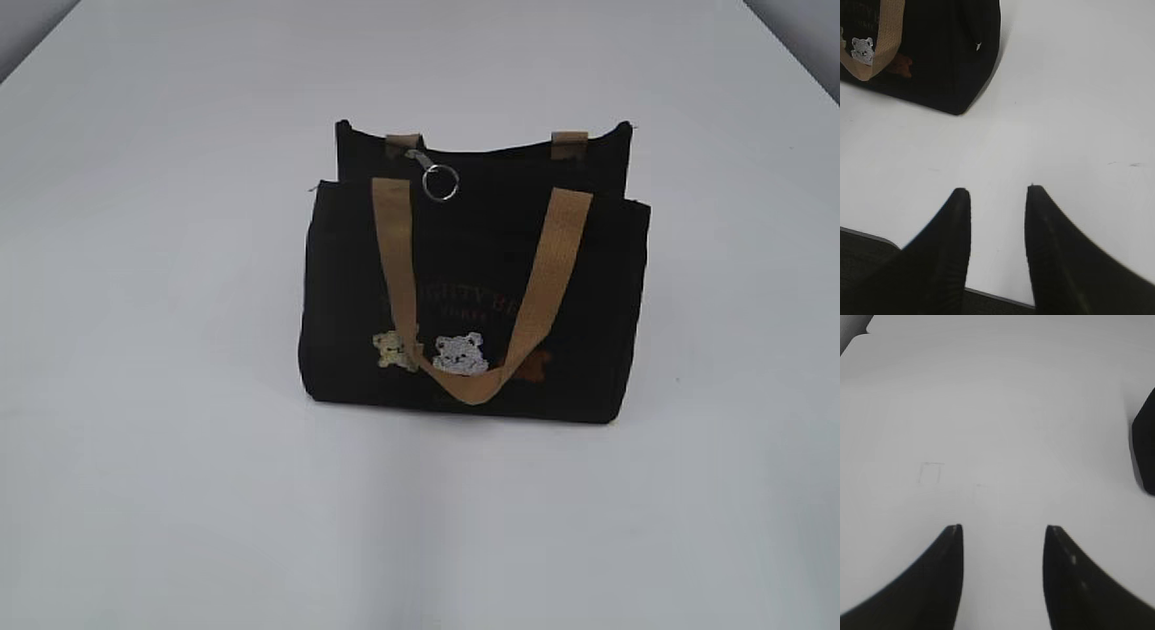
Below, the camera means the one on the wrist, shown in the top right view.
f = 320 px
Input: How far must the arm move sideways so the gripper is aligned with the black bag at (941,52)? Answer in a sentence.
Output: Compared with the fingertips, the black bag at (941,52) sits off to the side by 5.8 centimetres to the left.
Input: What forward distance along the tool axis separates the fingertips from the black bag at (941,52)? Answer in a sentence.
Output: Projected onto the approach axis, the distance from the fingertips to the black bag at (941,52) comes to 26.5 centimetres.
